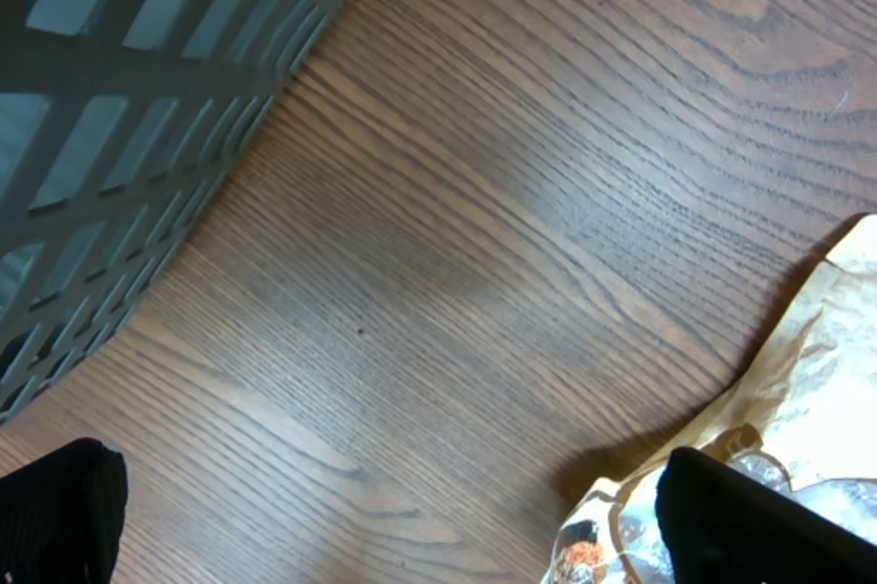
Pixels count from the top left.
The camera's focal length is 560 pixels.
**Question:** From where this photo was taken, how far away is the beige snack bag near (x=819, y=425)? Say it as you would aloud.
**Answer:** twenty-three centimetres

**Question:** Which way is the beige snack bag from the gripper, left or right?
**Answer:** right

